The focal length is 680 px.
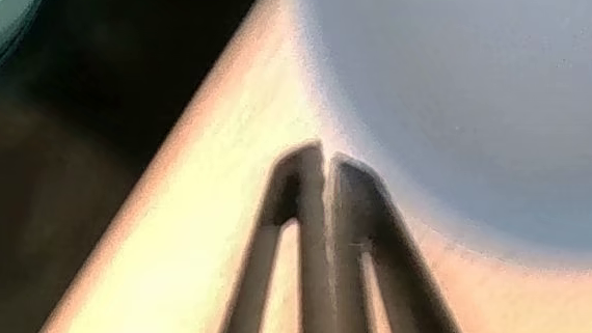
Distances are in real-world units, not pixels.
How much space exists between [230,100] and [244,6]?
3.4 cm

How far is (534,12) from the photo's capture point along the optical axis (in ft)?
0.869

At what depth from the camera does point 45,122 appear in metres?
0.239

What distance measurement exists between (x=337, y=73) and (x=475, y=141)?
0.194 feet

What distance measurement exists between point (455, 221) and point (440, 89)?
4.9 cm

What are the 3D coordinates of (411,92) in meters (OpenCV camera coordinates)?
(0.041, -0.027, 0.251)

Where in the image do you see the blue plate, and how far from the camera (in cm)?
[568,25], 26.7 cm

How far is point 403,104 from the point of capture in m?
0.249

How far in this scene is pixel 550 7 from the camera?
0.873 ft

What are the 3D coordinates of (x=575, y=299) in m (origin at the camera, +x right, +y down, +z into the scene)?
(0.111, 0.053, 0.275)

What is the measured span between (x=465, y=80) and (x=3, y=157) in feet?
0.558

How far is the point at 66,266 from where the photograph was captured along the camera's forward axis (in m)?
0.243

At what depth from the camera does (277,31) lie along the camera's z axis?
0.250 meters

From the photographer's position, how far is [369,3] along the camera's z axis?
245 mm

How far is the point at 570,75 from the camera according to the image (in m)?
0.267
